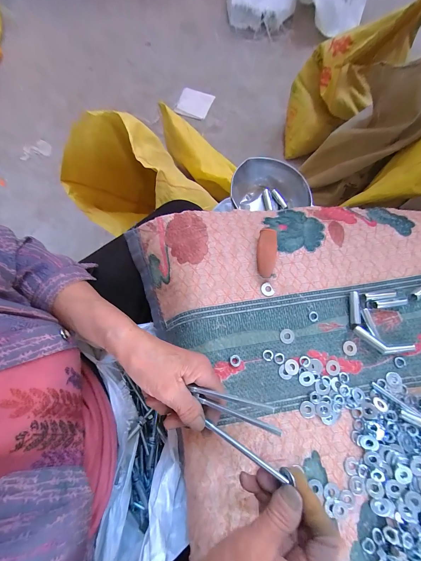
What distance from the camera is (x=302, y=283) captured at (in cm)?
30.4

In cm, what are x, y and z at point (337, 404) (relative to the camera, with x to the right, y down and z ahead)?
(15.4, 15.2, 25.3)

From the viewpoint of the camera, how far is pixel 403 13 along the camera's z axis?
713mm

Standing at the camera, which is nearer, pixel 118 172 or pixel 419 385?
pixel 419 385

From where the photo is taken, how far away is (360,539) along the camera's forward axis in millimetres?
210

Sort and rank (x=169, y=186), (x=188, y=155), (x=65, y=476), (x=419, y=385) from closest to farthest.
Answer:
1. (x=65, y=476)
2. (x=419, y=385)
3. (x=169, y=186)
4. (x=188, y=155)

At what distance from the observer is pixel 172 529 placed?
28.5 cm

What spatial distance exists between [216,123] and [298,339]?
1008mm

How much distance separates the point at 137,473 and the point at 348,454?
315 mm

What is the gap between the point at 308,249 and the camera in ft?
1.04

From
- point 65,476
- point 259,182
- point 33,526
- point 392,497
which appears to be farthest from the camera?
point 259,182

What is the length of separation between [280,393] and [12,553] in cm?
25.3

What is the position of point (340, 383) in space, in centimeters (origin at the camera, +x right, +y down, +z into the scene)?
(16.3, 13.2, 26.4)

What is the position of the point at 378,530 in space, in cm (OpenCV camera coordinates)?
(18.5, 27.6, 21.2)

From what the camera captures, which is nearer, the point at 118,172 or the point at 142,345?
the point at 142,345

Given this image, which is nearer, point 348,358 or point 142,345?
point 142,345

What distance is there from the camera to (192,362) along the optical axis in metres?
0.22

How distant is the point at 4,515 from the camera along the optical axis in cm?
14.8

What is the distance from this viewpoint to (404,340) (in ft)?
0.92

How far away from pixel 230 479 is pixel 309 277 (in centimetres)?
26.1

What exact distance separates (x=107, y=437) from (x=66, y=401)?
0.10 meters

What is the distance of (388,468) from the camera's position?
22.6 cm

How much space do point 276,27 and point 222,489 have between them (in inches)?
67.43
